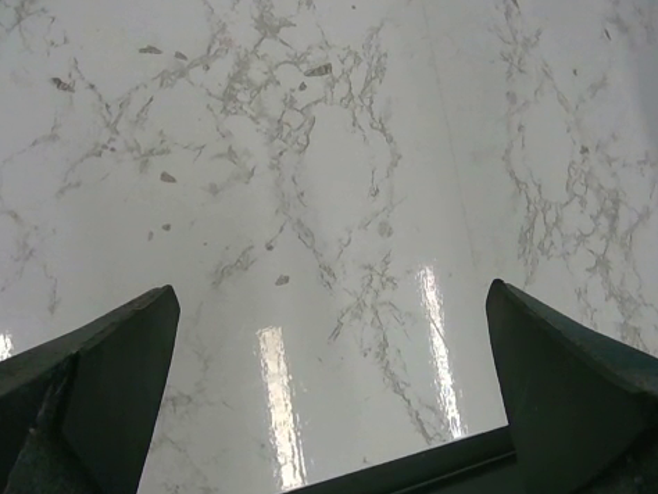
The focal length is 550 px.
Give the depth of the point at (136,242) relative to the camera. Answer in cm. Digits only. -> 34.8
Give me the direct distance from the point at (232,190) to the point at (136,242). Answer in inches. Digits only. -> 2.9
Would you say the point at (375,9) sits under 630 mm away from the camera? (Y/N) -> Y
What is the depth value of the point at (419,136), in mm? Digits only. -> 450
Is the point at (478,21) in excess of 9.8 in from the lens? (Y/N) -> Y
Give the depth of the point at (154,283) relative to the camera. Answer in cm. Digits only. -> 34.9
